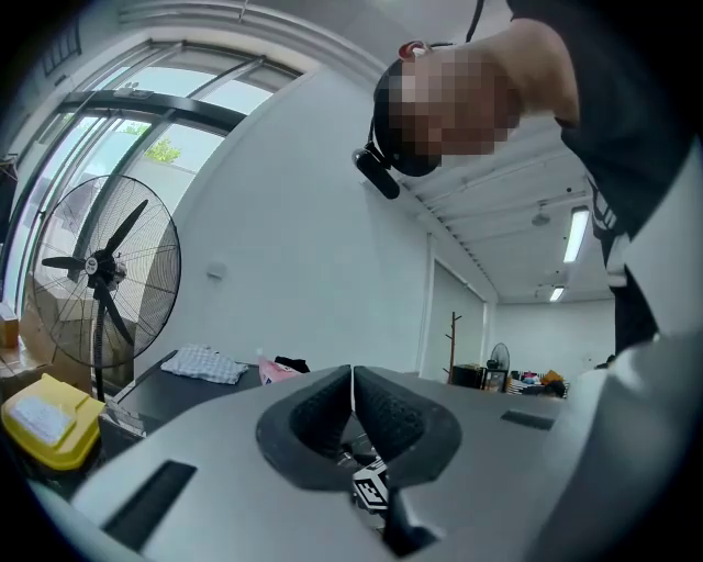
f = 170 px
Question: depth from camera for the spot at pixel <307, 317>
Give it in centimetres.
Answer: The depth is 125 cm.

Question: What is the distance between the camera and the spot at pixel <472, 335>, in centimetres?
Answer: I'd say 367 cm.

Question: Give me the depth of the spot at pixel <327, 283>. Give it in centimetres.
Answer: That's 138 cm.

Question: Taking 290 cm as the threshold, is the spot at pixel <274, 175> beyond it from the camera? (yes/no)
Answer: no

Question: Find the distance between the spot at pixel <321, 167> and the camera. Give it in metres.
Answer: 1.45 m.

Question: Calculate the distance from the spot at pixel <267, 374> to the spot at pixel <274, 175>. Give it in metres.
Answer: The distance is about 1.46 m.

